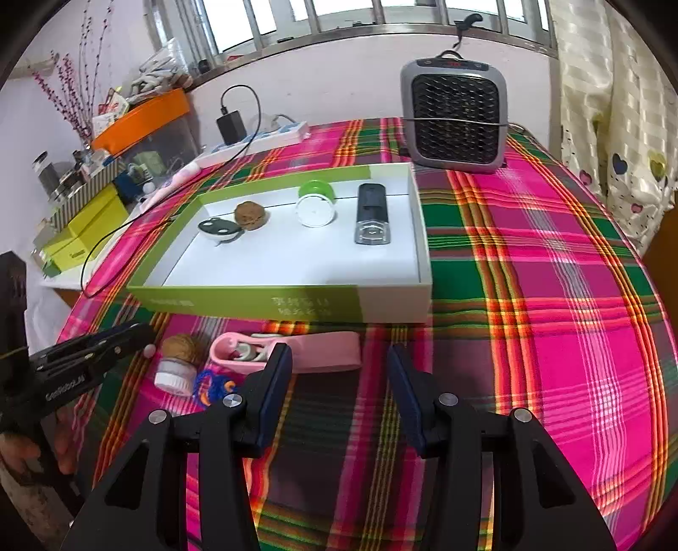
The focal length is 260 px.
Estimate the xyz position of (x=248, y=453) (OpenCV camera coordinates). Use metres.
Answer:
(-0.027, 0.052, 0.064)

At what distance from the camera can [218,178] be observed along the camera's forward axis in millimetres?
390

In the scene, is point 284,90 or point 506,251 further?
point 284,90

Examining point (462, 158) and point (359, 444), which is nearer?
point (359, 444)

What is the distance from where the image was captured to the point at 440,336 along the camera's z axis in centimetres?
14.1

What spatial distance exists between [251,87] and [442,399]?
0.687 meters

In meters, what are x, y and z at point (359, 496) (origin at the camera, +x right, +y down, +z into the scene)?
(0.010, 0.101, 0.093)

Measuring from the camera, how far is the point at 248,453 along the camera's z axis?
6.4 cm

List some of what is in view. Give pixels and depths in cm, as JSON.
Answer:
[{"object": "pink clip", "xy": [305, 354], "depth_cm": 12.8}]

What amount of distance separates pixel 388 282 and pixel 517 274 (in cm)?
9.7

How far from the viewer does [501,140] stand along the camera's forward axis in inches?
8.03

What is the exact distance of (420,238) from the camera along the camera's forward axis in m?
0.161

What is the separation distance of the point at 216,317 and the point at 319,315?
0.086 metres

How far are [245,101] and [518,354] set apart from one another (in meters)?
0.703

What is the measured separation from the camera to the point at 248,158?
0.426 m

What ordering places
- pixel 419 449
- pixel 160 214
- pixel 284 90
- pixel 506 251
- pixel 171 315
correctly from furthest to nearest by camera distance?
pixel 284 90
pixel 160 214
pixel 171 315
pixel 506 251
pixel 419 449

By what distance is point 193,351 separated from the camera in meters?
0.146

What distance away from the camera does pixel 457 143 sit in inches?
8.95
